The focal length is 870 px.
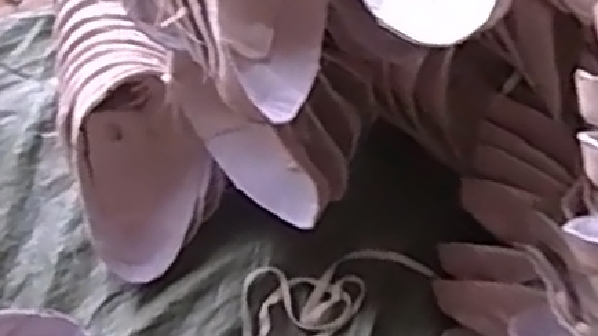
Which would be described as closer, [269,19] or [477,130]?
[269,19]

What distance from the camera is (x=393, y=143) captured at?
1058 mm

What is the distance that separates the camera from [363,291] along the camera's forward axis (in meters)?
0.988

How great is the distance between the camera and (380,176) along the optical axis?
1061 millimetres

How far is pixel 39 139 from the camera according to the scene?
3.377 ft

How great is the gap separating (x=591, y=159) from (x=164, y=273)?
1.591ft

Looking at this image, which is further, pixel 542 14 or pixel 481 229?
pixel 481 229

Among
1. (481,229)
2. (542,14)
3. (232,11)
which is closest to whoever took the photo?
(232,11)

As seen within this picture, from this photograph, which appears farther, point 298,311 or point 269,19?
point 298,311

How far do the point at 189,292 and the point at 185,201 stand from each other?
0.341ft

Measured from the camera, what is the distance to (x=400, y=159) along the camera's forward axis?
105.6 cm

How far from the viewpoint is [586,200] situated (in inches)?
32.15

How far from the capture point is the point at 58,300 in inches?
36.52

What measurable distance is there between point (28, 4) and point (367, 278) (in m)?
0.599

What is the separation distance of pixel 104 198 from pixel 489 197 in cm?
43.1

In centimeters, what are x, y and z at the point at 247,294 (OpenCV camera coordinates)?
(-5.7, 13.7, 94.9)

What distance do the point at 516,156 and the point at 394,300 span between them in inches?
8.14

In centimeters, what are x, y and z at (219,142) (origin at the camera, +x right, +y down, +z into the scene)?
(-8.7, -2.8, 94.7)

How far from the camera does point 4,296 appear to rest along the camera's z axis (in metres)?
0.917

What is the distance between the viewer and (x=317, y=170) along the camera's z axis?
901mm

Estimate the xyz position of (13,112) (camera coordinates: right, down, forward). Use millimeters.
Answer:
(-354, -69, 1039)

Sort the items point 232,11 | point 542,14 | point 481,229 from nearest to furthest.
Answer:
point 232,11 < point 542,14 < point 481,229

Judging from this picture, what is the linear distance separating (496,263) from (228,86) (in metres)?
0.405
